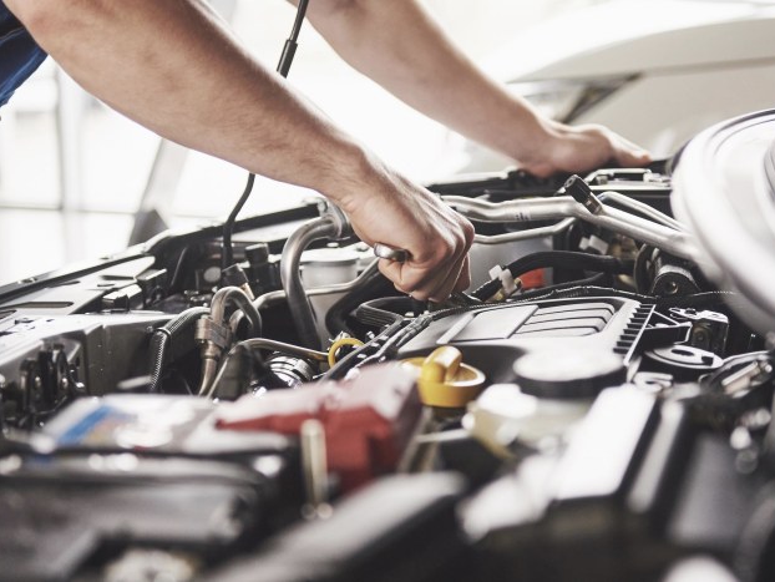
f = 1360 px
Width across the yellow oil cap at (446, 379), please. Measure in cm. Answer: 6.5
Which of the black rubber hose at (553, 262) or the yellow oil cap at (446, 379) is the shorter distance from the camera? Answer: yellow oil cap
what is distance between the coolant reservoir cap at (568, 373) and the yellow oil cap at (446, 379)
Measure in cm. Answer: 12.0
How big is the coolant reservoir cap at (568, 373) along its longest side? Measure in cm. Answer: 8.5
